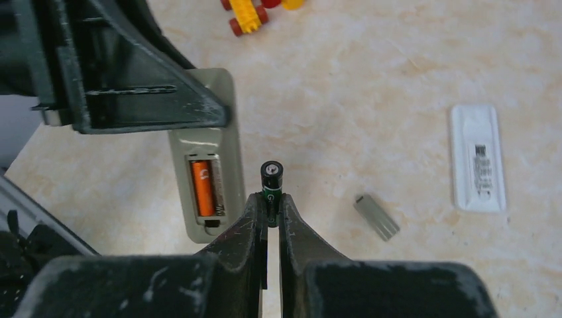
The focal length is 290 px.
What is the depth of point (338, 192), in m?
0.370
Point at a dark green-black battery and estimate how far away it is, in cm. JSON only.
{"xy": [272, 168], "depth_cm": 12.7}
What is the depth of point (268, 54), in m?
0.456
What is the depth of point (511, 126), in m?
0.345
